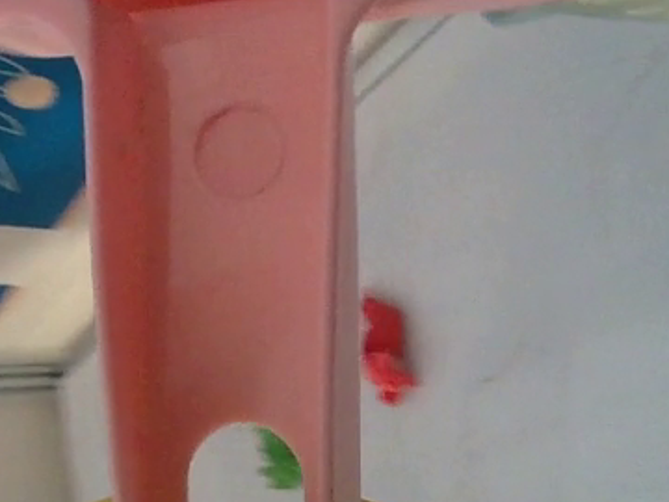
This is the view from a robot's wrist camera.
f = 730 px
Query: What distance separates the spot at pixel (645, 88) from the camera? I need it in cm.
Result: approximately 40.8 centimetres
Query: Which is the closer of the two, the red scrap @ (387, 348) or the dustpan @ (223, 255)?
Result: the dustpan
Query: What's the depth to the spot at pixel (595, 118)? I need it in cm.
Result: approximately 42.8 centimetres
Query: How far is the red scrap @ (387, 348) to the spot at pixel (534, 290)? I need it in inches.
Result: approximately 4.3 inches
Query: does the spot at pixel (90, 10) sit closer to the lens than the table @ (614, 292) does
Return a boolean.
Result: true
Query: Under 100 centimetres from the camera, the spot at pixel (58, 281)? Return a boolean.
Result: true
